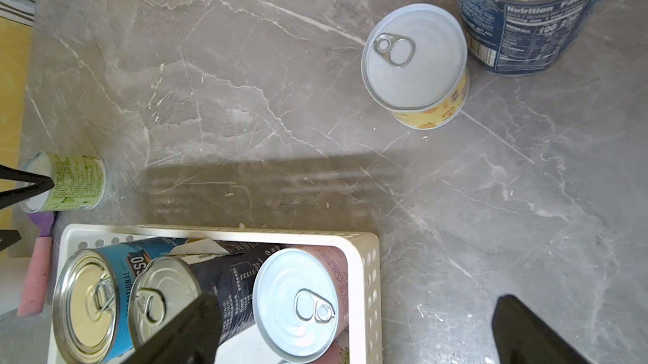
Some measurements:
**Question:** In gripper coordinates, how is the short yellow can at (416, 75) offset from the fingertips? Use a full sentence.
**Answer:** Using the gripper's own axes, the move from the fingertips to the short yellow can at (416, 75) is 46 mm to the right, 35 mm up and 146 mm forward.

**Question:** Left or right of the gripper: the white-lidded pink can at (300, 287)? Use a full sentence.
**Answer:** Relative to my fingers, the white-lidded pink can at (300, 287) is on my left.

**Question:** Would moving the gripper 47 mm in its pointing direction leave it still before the white-lidded pink can at (300, 287)? True or false?
**Answer:** true

